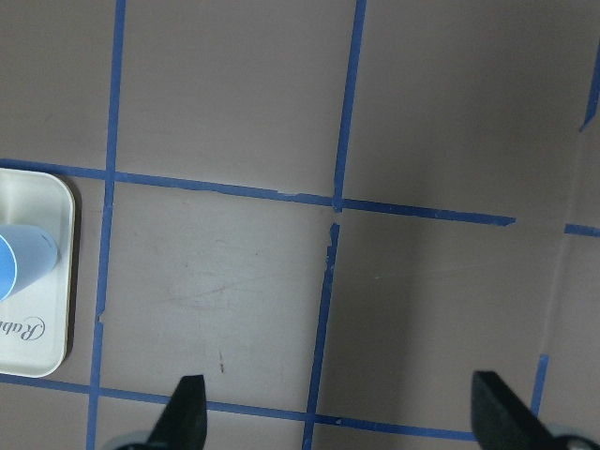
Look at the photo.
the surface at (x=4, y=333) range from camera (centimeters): 47.5
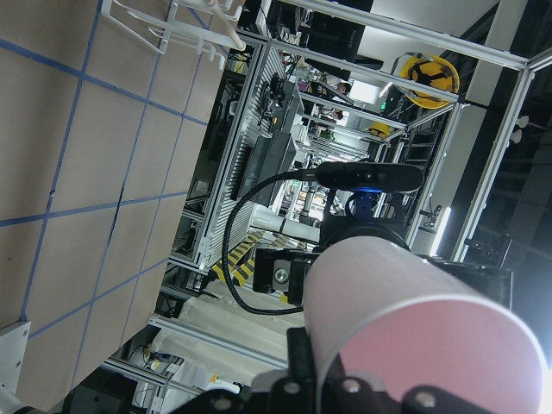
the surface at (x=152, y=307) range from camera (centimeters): 140.8
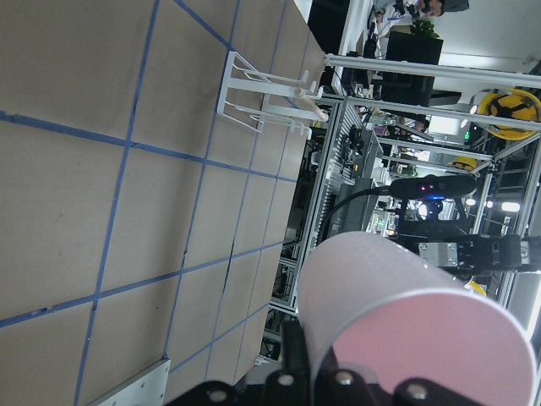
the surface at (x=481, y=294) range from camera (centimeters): 13.1
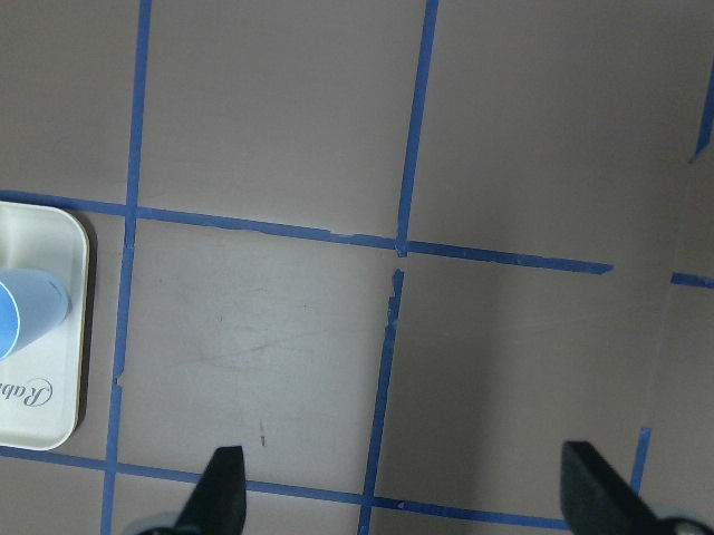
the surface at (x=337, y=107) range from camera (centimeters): 44.2
